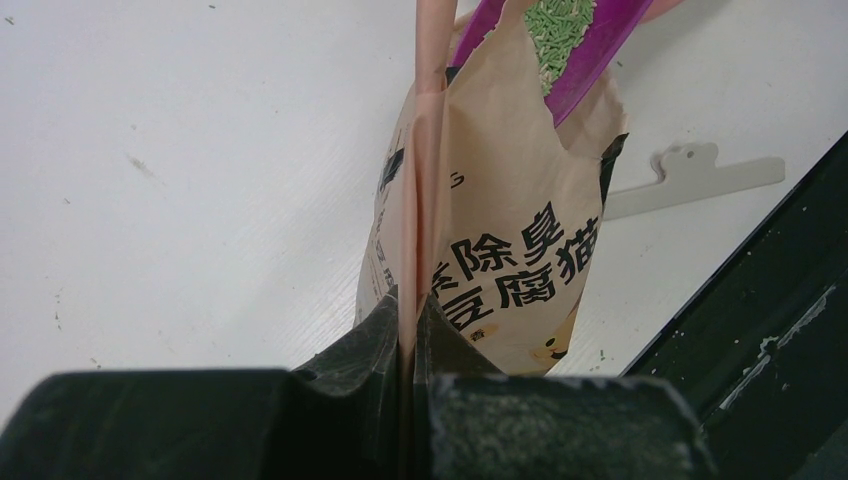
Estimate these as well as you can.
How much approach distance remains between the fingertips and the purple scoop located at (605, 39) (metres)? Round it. 0.10m
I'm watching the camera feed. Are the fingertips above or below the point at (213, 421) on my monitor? above
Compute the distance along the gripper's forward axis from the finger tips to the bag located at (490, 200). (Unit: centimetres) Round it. 3cm
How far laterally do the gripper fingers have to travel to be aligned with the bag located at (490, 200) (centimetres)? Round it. right 3cm
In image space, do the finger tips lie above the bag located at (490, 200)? no
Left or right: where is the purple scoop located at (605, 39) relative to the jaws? right
